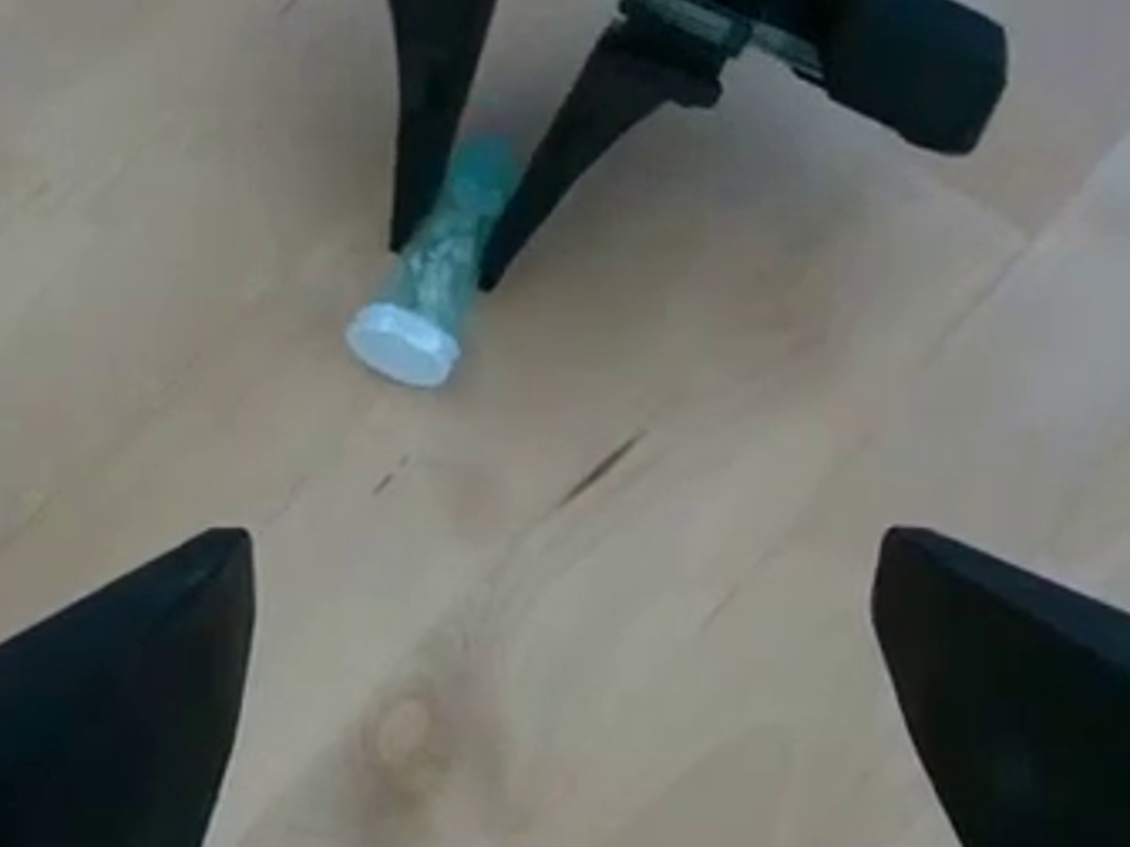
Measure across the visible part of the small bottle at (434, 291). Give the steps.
Physical span ≈ 6.6 cm
Opposite edges: (383, 376), (513, 164)
Span in the image = √((513 − 383)² + (376 − 164)²) = 249 px
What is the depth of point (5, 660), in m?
0.075
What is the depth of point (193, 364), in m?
0.287
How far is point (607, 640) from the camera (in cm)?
25.5
